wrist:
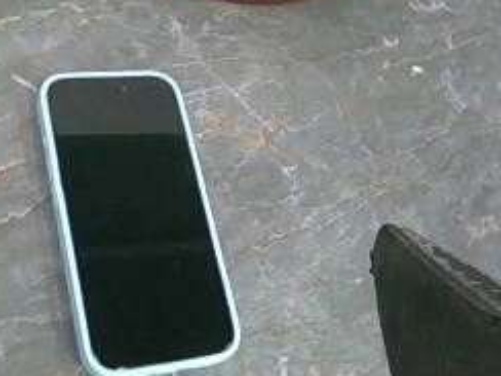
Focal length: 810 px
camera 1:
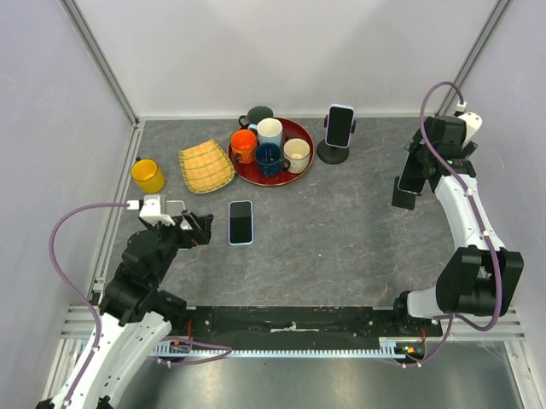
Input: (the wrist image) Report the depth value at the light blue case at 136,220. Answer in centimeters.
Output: Around 38.0 centimeters
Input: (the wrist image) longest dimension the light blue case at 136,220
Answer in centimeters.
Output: Around 14.9 centimeters
